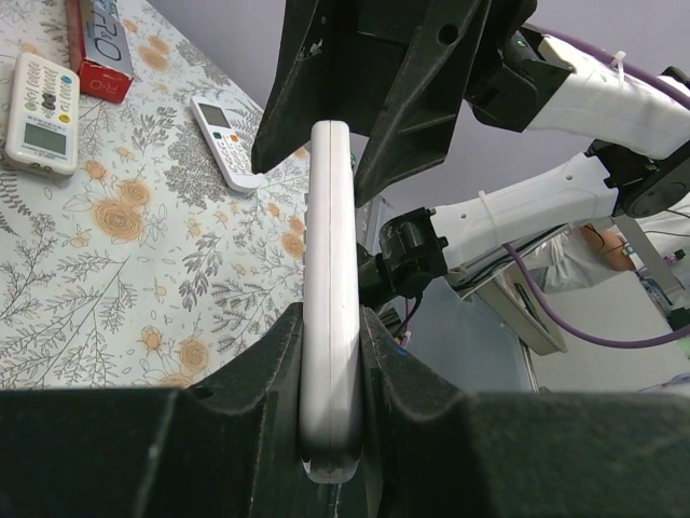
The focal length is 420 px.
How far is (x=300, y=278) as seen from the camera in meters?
0.521

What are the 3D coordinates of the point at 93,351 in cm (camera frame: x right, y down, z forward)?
(-17.9, 6.5, 30.8)

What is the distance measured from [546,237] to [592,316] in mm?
1613

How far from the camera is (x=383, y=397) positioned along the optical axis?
0.228 ft

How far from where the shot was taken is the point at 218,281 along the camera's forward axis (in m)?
0.427

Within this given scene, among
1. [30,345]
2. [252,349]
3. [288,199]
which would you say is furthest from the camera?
[288,199]

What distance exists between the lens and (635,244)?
0.727 m

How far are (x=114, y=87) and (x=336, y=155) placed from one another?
386 mm

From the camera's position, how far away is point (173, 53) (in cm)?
58.2

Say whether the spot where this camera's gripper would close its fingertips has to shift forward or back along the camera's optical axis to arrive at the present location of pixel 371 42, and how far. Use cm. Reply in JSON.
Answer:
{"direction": "forward", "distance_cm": 6.4}

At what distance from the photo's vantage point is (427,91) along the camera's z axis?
0.201 metres

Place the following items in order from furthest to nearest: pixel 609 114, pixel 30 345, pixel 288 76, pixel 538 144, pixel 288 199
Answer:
pixel 538 144, pixel 288 199, pixel 609 114, pixel 30 345, pixel 288 76

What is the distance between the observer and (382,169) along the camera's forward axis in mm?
181

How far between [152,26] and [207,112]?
0.579 ft

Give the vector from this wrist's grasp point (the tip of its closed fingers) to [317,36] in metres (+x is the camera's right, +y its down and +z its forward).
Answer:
(-0.008, -0.124, 0.048)

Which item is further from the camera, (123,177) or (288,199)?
(288,199)

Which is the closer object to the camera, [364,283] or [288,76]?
[288,76]

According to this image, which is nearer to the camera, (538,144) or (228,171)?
(228,171)

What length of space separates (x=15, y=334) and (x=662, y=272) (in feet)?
2.970

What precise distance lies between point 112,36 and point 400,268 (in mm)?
399

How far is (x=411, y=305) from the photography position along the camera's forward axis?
0.682m

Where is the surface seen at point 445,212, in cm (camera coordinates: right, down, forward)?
(12.9, -6.0, 49.9)

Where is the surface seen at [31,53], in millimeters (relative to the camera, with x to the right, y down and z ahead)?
(-278, -191, 381)

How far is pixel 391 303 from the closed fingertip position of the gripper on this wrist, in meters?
0.510

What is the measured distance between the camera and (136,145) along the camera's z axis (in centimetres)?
44.5

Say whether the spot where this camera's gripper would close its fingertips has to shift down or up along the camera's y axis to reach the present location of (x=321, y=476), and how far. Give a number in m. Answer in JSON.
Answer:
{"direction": "down", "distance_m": 0.035}

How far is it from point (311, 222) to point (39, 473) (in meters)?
0.115
